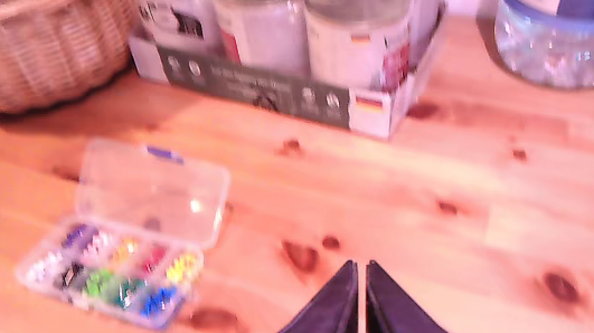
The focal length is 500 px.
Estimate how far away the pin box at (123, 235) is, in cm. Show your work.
True span: about 13.0 cm
Endpoints: (96, 309), (156, 148)
Apparent span = sqrt((156 - 96)^2 + (309 - 148)^2) = 172 px
Depth = focal length * true span / apparent span = 500 * 13.0 / 172 = 37.8 cm
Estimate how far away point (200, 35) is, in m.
0.517
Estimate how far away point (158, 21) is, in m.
0.520
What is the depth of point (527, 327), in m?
0.354
